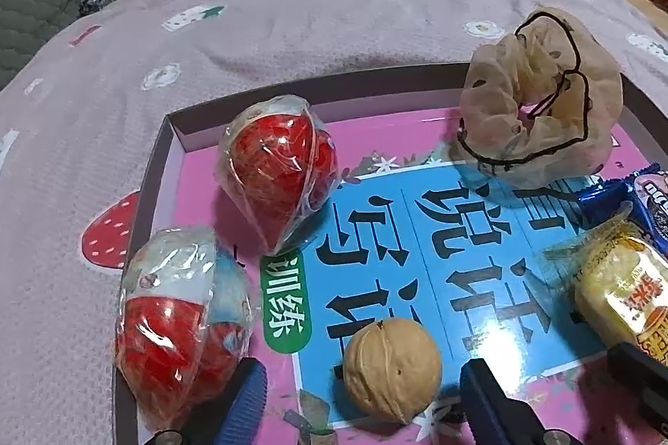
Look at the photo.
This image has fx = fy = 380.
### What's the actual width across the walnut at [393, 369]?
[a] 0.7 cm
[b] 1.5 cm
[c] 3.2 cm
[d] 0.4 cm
c

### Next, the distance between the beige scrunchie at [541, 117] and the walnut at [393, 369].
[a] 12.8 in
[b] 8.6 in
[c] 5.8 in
c

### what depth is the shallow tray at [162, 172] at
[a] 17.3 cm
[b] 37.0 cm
a

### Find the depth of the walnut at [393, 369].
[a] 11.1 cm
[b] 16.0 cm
a

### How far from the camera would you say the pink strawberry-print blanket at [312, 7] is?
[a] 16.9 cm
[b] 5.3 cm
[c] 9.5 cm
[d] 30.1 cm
d

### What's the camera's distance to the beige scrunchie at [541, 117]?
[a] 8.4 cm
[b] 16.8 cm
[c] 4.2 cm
b

